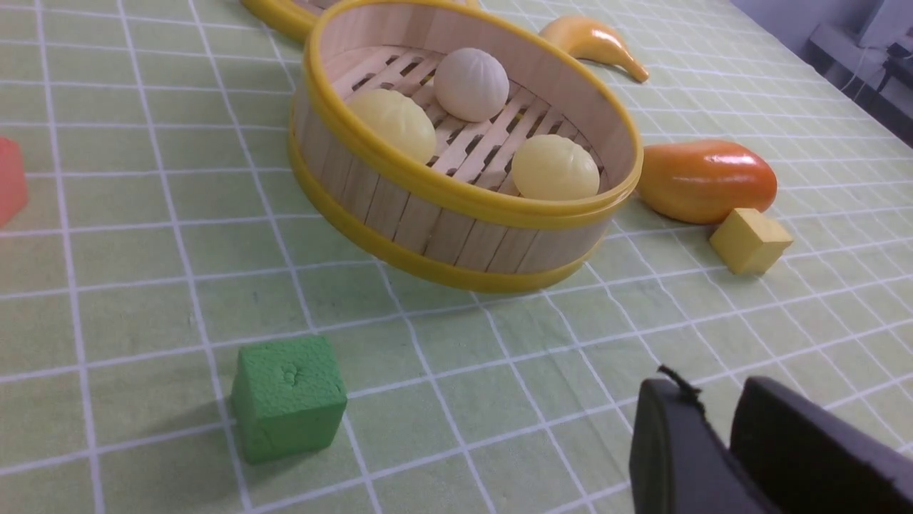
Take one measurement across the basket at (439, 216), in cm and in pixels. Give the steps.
Actual span ≈ 18.7 cm
Edge pixels: (301, 78), (610, 214)
Span in pixels = √((610 - 301)² + (214 - 78)²) = 338 px
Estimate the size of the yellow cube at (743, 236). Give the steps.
Actual span ≈ 4.7 cm
Edge pixels: (724, 220), (774, 263)
Span in pixels = √((774 - 724)² + (263 - 220)²) = 66 px
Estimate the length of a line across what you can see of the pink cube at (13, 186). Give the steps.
Actual span ≈ 3.5 cm
Edge pixels: (13, 141), (13, 216)
Span in pixels = 216 - 141 = 75 px
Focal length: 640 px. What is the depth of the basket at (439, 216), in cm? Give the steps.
Distance = focal length · actual span / span in pixels = 640 · 18.7 / 338 = 35.4 cm
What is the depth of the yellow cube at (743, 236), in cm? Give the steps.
Distance = focal length · actual span / span in pixels = 640 · 4.7 / 66 = 45.6 cm
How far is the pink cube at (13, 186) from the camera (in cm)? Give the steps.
Distance = focal length · actual span / span in pixels = 640 · 3.5 / 75 = 29.9 cm
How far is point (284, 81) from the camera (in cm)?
44.2
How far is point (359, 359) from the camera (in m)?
0.308
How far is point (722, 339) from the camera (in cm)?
41.3
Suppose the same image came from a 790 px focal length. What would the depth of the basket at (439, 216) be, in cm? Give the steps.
Distance = focal length · actual span / span in pixels = 790 · 18.7 / 338 = 43.7 cm
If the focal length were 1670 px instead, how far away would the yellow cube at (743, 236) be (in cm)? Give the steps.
Distance = focal length · actual span / span in pixels = 1670 · 4.7 / 66 = 118.9 cm
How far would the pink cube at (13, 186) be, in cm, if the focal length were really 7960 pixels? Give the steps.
Distance = focal length · actual span / span in pixels = 7960 · 3.5 / 75 = 371.5 cm
